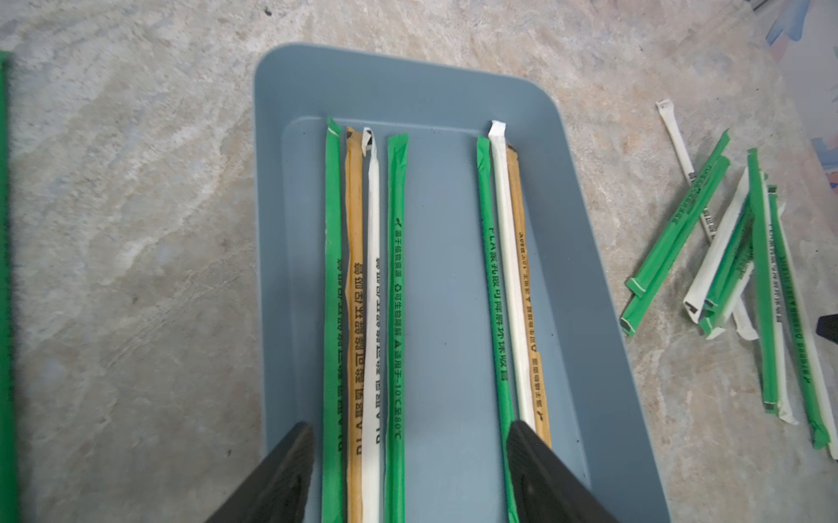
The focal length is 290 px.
Check whether the white printed straw located at (746, 329) lies right of the TCP. Answer yes or no.

Yes

After a 8.1 cm push forward along its pointing axis, is the end effector still shy of the white printed straw located at (746, 329)? Answer yes or no.

Yes

